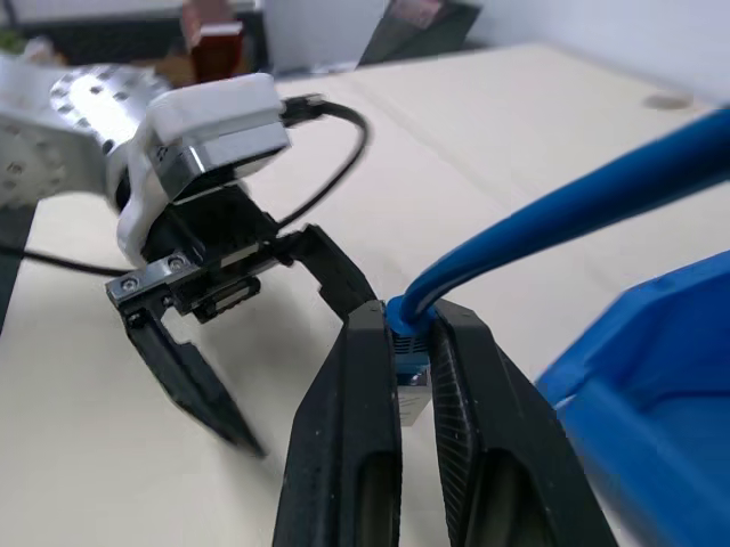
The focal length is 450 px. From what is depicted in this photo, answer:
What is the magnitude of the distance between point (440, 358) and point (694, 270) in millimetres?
169

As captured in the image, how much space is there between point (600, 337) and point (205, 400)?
155mm

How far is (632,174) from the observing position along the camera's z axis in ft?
0.142

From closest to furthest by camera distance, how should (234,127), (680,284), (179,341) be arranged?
(234,127) < (680,284) < (179,341)

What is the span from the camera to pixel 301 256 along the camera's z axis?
21.8cm

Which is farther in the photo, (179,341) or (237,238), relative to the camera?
(179,341)

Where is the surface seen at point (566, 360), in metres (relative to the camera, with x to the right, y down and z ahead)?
(0.086, 0.034, 0.188)

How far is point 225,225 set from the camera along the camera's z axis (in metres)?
0.187

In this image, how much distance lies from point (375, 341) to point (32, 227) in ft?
1.260

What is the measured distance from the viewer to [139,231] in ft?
0.597

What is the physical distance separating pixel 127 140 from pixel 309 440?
19.6 cm

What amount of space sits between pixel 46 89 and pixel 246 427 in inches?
7.44

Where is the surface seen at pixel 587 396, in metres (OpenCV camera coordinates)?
(0.092, 0.048, 0.182)

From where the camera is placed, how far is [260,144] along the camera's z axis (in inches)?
5.91

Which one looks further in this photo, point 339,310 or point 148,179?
point 339,310

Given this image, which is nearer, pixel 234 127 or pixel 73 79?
pixel 234 127

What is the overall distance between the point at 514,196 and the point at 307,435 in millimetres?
365

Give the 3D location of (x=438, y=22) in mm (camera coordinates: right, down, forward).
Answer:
(149, -492, 858)

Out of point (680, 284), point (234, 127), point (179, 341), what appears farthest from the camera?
point (179, 341)

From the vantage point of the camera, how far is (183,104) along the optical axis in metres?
0.134

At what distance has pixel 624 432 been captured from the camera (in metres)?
0.171

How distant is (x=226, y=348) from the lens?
257 mm

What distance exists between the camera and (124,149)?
20.6 cm
